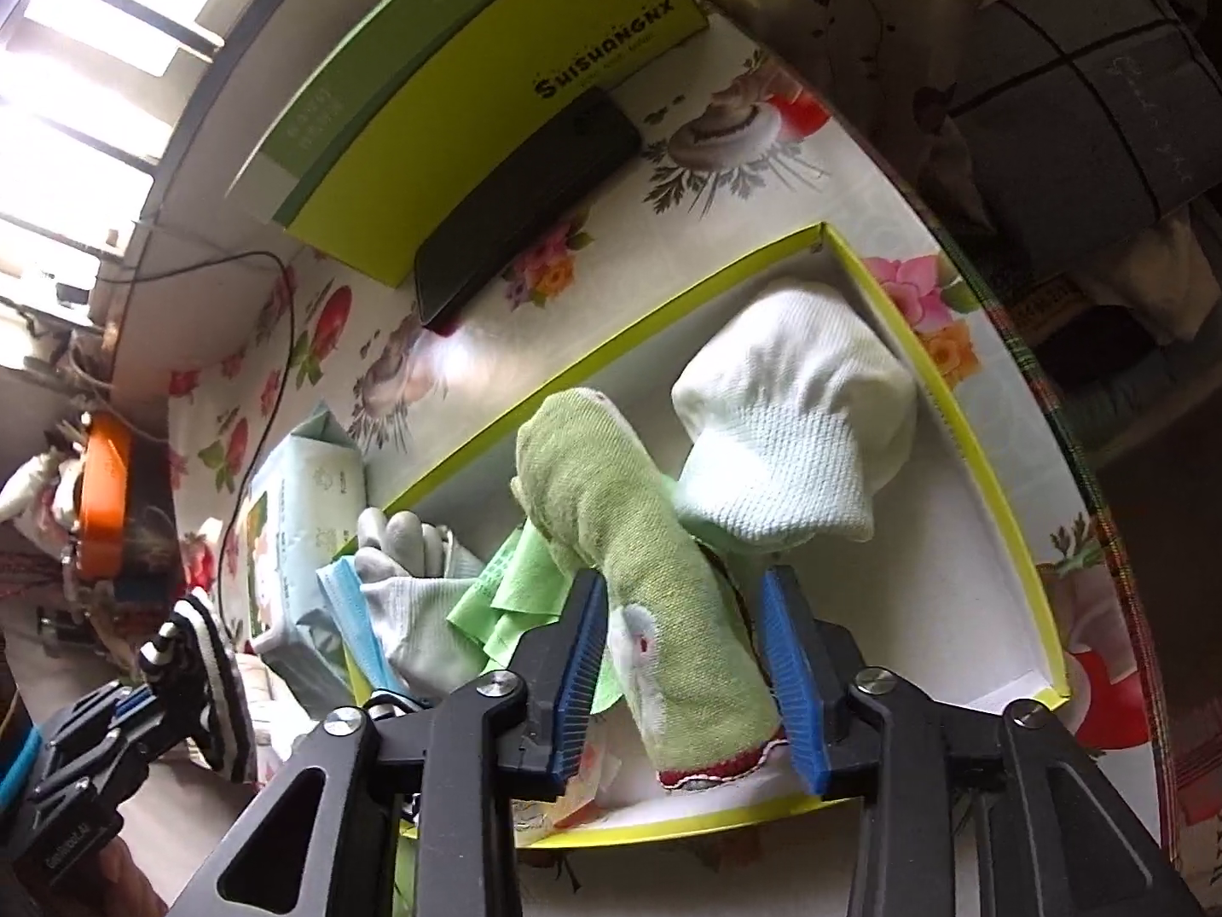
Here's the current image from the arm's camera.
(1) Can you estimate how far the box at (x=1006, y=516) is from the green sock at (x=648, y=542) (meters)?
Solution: 0.090 meters
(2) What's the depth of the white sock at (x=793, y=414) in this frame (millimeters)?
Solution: 134 millimeters
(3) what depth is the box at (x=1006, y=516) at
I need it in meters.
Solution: 0.111 meters
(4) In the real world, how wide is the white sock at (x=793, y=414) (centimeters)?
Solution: 7.4 centimeters
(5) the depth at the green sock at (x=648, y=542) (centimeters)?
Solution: 12.7 centimeters
